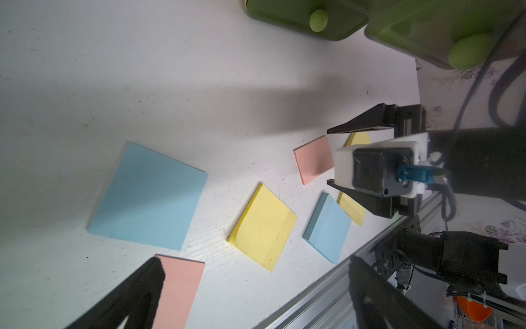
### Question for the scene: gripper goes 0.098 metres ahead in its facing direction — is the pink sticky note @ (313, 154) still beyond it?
yep

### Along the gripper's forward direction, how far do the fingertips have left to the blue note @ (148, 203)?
0.07 metres

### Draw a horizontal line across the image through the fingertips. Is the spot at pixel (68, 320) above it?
nope

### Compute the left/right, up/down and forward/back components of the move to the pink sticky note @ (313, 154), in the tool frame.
0.08 metres right, 0.03 metres down, 0.20 metres forward

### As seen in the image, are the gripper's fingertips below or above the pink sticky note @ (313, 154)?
below

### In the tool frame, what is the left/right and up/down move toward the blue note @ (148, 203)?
0.10 metres left, 0.02 metres down

